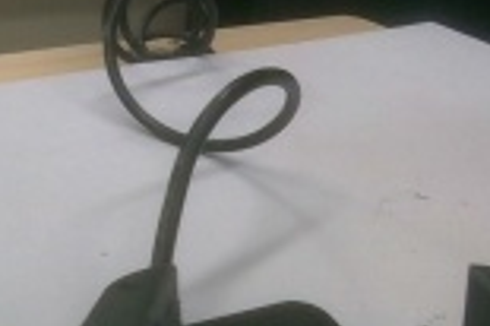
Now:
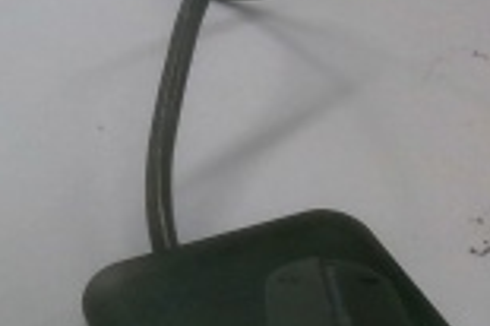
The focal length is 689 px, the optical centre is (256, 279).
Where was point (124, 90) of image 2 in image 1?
[125, 224]
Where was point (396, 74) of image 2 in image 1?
[352, 211]
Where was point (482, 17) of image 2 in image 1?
[422, 166]
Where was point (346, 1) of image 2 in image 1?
[308, 154]
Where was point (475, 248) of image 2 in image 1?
out of view
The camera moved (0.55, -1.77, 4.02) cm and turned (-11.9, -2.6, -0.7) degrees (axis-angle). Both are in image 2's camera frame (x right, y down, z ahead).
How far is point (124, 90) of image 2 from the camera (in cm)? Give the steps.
In image 1: (125, 224)
Lens distortion: small
With the camera's turn undone = (125, 224) rotated by (11.9, 2.6, 0.7) degrees = (154, 75)
Shift in x = 154 - 124 = 30 px
Pixels from centre = 154 - 256 = -102 px
Depth = (focal length · move right - pixels from centre · move ahead) / shift = (689 · 0.55 - (-102) · 4.02) / 30 = (378.95 - (-410.04)) / 30 = 788.99 / 30 = 26.3 cm
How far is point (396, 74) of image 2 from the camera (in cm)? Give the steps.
In image 1: (352, 211)
Lens distortion: small
With the camera's turn undone = (352, 211) rotated by (11.9, 2.6, 0.7) degrees = (391, 62)
Shift in y = 62 - 74 = -12 px
Pixels from centre = 62 - 279 = -217 px
Depth = (focal length · move down - pixels from centre · move ahead) / shift = (689 · (-1.77) - (-217) · 4.02) / (-12) = (-1219.53 - (-872.34)) / (-12) = -347.19 / (-12) = 28.9 cm
